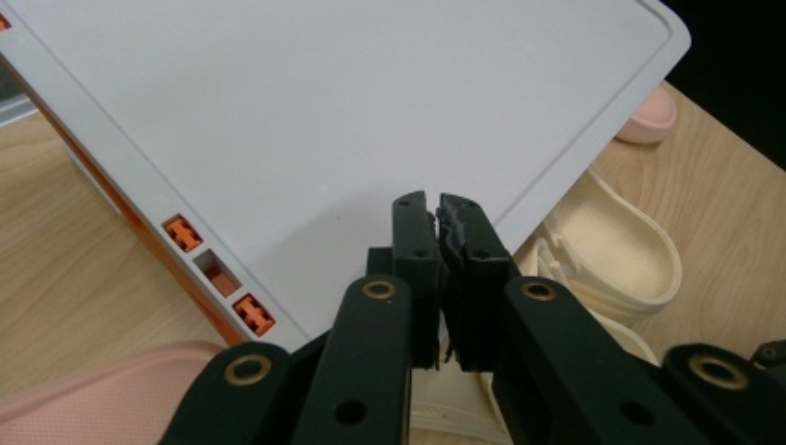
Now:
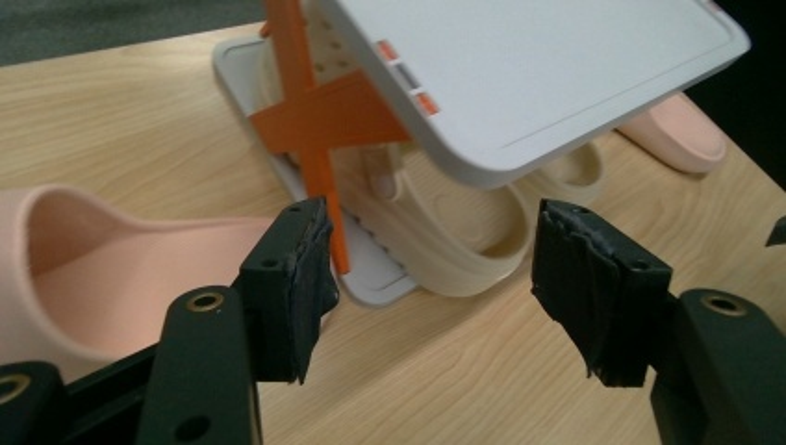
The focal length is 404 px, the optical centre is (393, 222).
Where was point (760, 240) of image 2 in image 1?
[726, 201]
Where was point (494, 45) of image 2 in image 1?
[359, 154]
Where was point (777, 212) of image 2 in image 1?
[738, 164]
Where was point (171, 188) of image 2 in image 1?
[34, 331]
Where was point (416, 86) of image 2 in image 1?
[237, 286]
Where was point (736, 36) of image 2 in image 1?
[676, 30]
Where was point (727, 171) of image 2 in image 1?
[682, 132]
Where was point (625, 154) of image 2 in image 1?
hidden
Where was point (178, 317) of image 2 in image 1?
on the gripper
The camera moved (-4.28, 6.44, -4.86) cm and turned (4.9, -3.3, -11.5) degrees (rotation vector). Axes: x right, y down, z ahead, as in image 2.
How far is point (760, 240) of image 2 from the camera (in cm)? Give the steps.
Same point in image 1: (726, 201)
Lens distortion: small
Corrected for the turn = (726, 201) rotated by (-4.9, 3.3, 11.5) degrees = (763, 308)
Disparity in y = 308 - 240 = 68 px
Pixels from centre = 308 - 222 = 86 px
Depth = (focal length * move down - pixels from centre * move ahead) / disparity = (404 * 6.44 - 86 * (-4.86)) / 68 = (2601.76 - (-417.96)) / 68 = 3019.72 / 68 = 44.4 cm
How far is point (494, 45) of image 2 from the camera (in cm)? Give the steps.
Same point in image 1: (359, 154)
Lens distortion: small
Corrected for the turn = (359, 154) rotated by (-4.9, 3.3, 11.5) degrees = (393, 186)
Disparity in y = 186 - 45 = 141 px
Pixels from centre = 186 - 222 = -36 px
Depth = (focal length * move down - pixels from centre * move ahead) / disparity = (404 * 6.44 - (-36) * (-4.86)) / 141 = (2601.76 - 174.96) / 141 = 2426.8 / 141 = 17.2 cm
